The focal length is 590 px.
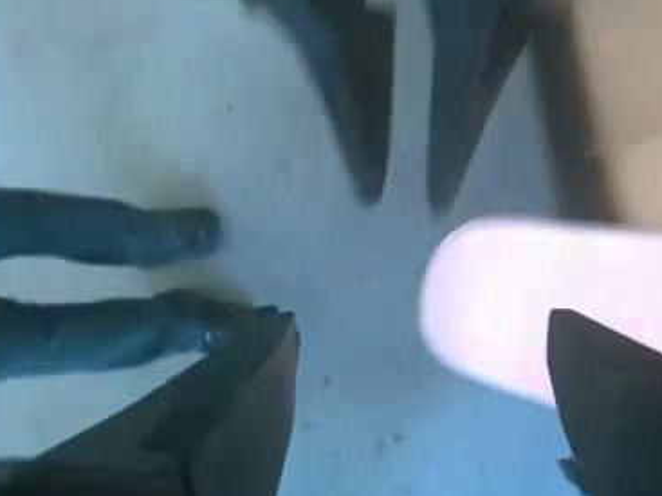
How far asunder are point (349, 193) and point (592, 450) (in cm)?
112.3

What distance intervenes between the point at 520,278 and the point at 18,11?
174.0 cm

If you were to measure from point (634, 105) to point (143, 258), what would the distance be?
112.7 centimetres

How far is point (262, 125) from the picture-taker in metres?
1.29

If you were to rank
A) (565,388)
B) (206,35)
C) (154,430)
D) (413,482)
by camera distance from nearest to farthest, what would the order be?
(154,430), (565,388), (413,482), (206,35)

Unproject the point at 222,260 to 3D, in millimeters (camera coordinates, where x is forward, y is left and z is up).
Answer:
(1312, 235, -27)

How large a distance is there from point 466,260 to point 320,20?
5.17 inches

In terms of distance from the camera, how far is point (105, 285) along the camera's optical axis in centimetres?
143.4

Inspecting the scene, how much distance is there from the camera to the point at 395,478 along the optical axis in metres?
1.13

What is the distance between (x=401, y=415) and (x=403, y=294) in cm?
23.5

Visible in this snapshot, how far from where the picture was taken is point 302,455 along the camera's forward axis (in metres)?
1.21

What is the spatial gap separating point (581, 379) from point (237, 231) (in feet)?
4.07

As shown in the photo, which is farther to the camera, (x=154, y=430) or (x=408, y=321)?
(x=408, y=321)

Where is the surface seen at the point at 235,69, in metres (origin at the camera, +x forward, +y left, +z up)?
(1.322, 0.211, 0.401)

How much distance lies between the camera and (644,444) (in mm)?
70

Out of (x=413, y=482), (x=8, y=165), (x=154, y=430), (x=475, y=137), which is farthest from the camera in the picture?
(x=8, y=165)

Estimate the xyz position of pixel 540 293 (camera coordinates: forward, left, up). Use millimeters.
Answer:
(255, -94, -20)

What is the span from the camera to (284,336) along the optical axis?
0.308 ft

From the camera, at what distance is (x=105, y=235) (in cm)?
111.9

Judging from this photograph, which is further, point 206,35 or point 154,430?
point 206,35

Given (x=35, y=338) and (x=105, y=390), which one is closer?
(x=35, y=338)

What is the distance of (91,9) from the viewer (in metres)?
1.50

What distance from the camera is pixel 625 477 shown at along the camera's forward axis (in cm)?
7.5
